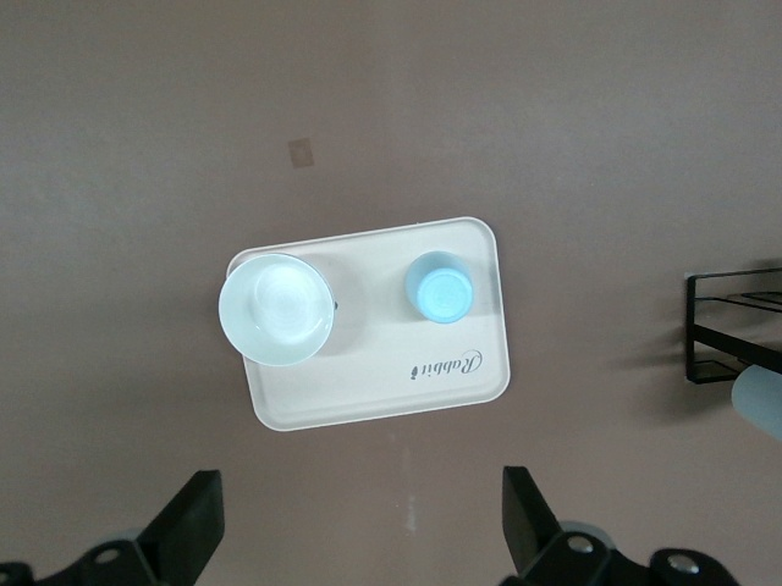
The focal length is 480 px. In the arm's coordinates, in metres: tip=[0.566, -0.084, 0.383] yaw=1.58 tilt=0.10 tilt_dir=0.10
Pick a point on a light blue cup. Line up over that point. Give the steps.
Light blue cup: pixel (438, 286)
Where the gripper would land: (382, 288)
Offset right in the picture ≈ 0.055 m
Offset up in the picture ≈ 0.015 m
Picture right, in the arm's axes = (cos(yaw), sin(yaw)) = (cos(1.58), sin(1.58)) = (-0.009, 1.000)
Picture up, in the arm's axes = (-sin(yaw), cos(yaw)) = (-1.000, -0.009)
Move = offset right × picture right + offset up × picture up = 0.055 × (-0.009, 1.000) + 0.015 × (-1.000, -0.009) = (-0.015, 0.055) m
Goal = tip + move = (0.566, -0.084) + (-0.015, 0.055) = (0.551, -0.029) m
Distance to move = √((-0.015)² + 0.055²) = 0.057 m
Lined up before the move (within 0.02 m)? 0.057 ≥ 0.02, so no
